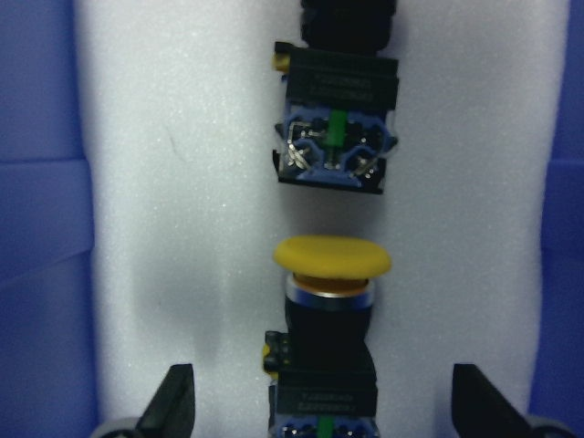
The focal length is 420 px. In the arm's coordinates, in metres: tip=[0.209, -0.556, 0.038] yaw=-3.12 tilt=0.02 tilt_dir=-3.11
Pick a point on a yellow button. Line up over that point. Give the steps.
Yellow button: pixel (338, 257)
Spot straight below the gripper: (327, 372)
Offset right in the image: about 0.002 m
Offset up in the image: about 0.048 m
Image right, in the arm's axes = (cos(yaw), sin(yaw)) = (cos(-3.12), sin(-3.12)) = (-1.000, -0.022)
Image up, in the arm's axes = (-sin(yaw), cos(yaw)) = (0.022, -1.000)
Move = offset right * image right + offset up * image up = 0.002 * (-1.000, -0.022) + 0.048 * (0.022, -1.000) = (-0.001, -0.048) m
New position = tip + move = (0.209, -0.556) + (-0.001, -0.048) = (0.208, -0.604) m
Length of the move = sqrt((-0.001)^2 + (-0.048)^2) = 0.048 m
Lined up to begin with (within 0.02 m)? 0.048 >= 0.02, so no
